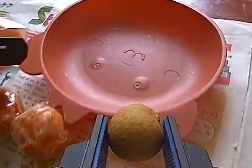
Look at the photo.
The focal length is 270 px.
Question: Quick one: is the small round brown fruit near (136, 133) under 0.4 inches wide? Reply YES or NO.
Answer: NO

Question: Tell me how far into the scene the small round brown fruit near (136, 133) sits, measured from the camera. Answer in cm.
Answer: 10.7 centimeters

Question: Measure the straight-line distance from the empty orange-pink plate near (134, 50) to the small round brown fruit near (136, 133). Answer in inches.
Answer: 5.3 inches

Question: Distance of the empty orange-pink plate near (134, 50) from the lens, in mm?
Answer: 236 millimeters

